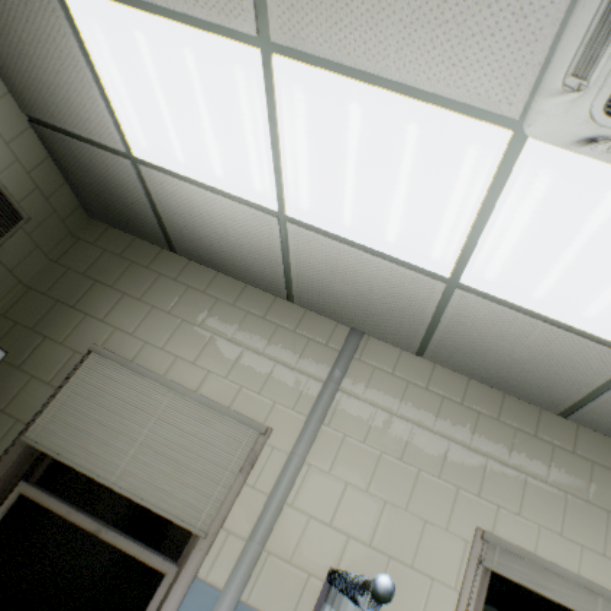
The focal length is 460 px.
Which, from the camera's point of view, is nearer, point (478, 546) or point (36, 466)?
point (478, 546)

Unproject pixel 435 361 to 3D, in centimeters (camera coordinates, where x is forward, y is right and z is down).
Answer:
(314, 90, 38)

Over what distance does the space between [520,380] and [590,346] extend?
643mm

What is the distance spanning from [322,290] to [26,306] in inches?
83.3

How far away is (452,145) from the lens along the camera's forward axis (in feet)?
5.46

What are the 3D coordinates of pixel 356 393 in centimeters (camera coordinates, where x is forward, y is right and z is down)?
(312, 36, 57)

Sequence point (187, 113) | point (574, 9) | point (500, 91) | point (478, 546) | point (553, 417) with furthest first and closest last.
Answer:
point (553, 417), point (478, 546), point (187, 113), point (500, 91), point (574, 9)

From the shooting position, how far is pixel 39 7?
2135mm

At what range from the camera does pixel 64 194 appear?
3.55 m

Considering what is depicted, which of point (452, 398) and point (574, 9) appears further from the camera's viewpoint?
point (452, 398)

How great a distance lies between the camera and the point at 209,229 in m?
3.10

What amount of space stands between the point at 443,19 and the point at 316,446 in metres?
2.43

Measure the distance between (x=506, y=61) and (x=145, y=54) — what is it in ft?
5.09

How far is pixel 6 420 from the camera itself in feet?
10.3

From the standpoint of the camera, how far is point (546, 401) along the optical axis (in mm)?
2889

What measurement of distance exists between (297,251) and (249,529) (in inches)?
63.3

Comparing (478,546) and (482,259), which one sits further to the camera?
(478,546)

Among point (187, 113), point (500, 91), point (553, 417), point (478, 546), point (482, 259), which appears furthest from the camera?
point (553, 417)

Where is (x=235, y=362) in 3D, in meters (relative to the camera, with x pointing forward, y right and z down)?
(3.26, -0.46, 0.38)

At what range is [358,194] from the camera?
214cm

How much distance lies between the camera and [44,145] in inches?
127

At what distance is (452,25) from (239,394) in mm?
2480

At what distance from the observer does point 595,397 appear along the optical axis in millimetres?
2602
